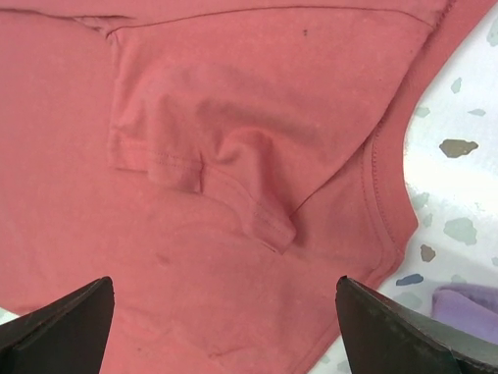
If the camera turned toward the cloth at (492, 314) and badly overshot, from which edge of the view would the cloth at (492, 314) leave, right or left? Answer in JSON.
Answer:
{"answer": "left"}
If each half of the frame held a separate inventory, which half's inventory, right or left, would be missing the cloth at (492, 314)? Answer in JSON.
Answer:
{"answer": "left"}
